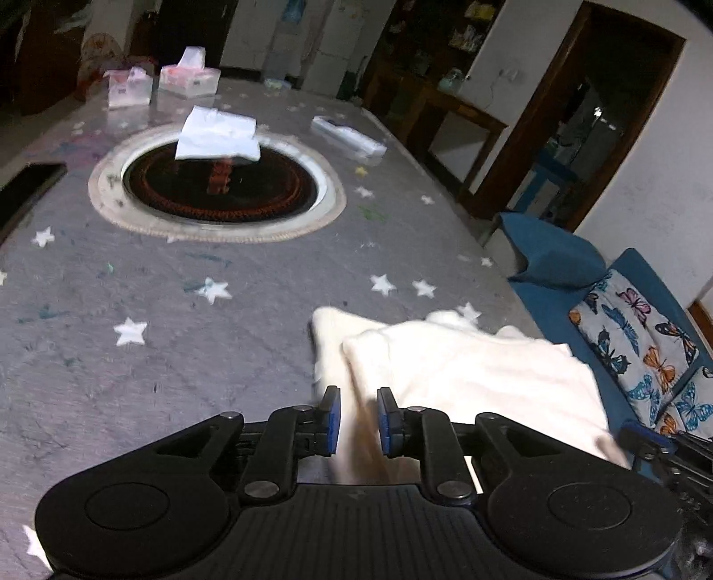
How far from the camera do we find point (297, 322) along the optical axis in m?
0.231

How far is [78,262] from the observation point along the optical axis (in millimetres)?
186

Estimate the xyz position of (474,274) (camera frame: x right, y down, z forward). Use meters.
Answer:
(0.137, -0.046, 0.373)

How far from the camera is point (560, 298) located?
1.167 m

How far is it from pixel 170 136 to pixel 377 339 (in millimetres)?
420

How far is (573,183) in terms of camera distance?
2.640 meters

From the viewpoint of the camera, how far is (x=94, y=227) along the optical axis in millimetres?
213

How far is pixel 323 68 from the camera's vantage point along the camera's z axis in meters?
3.382

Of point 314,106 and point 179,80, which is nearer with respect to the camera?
point 179,80

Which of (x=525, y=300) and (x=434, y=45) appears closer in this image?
(x=525, y=300)

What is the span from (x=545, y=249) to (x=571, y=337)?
12.88 inches

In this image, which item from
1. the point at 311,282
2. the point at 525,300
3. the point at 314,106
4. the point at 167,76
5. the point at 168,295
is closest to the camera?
the point at 168,295

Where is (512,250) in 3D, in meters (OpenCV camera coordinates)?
(0.543, -0.224, 1.066)

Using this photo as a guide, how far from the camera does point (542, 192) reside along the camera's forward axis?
2.675 metres

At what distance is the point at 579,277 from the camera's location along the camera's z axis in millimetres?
1173

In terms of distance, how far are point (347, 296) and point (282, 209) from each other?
0.133m

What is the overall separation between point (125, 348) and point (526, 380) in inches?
11.20

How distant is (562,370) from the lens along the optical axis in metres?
0.262

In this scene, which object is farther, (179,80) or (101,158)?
(179,80)

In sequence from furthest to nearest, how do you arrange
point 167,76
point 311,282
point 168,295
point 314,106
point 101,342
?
point 314,106, point 167,76, point 311,282, point 168,295, point 101,342

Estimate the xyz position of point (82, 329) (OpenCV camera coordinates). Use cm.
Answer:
(-17.8, 1.0, 15.8)

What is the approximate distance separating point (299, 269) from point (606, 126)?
4.014m

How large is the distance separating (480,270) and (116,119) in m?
0.606
